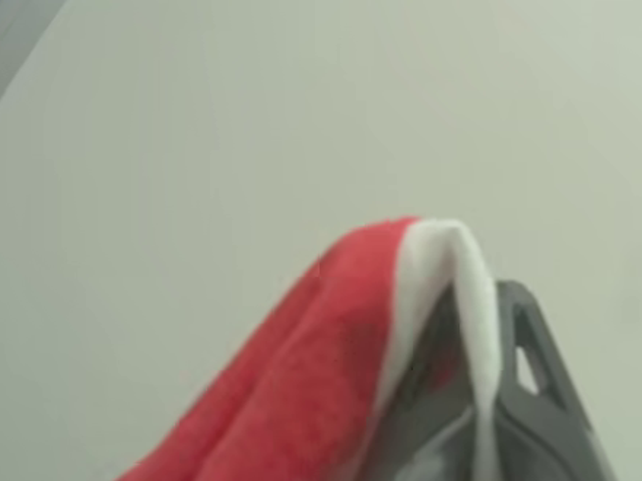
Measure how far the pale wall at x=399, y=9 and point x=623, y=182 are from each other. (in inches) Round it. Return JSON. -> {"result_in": 12}
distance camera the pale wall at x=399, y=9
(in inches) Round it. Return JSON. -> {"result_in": 24}
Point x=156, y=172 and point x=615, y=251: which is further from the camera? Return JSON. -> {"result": "point x=615, y=251"}
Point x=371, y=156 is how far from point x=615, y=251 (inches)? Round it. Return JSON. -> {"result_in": 11}
